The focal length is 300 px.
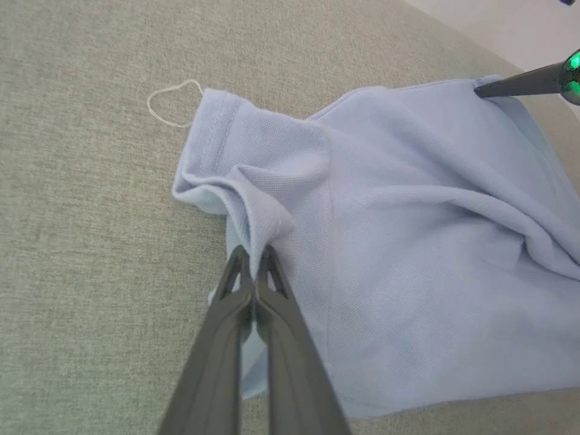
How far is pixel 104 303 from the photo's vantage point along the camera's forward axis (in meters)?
0.12

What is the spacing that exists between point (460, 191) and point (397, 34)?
0.573 feet

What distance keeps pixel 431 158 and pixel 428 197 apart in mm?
39

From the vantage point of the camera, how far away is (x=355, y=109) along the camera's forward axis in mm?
198

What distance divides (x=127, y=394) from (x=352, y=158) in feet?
0.54

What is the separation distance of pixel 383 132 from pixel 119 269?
6.96 inches

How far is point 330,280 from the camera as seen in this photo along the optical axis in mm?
158

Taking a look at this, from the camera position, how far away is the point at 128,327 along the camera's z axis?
0.398ft

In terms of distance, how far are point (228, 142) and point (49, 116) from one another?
8.2 cm

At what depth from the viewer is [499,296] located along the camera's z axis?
19.0 cm

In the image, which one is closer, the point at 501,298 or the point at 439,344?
the point at 439,344

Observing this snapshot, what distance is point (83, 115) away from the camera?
0.427 feet

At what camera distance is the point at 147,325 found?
125mm

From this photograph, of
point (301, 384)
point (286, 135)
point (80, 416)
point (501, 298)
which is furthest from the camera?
point (501, 298)

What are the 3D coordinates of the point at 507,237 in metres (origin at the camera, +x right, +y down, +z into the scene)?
(0.157, 0.015, 0.227)

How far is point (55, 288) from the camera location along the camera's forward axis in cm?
11.2

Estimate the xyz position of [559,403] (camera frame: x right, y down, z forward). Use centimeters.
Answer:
(21.8, 15.1, 25.0)

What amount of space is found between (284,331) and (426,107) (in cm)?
23.1

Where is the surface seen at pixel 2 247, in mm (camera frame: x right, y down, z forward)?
(-114, 12, 106)

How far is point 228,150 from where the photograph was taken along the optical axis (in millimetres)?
142

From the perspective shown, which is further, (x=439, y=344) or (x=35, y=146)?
(x=439, y=344)

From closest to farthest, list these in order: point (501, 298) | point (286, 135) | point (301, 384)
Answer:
point (301, 384), point (286, 135), point (501, 298)
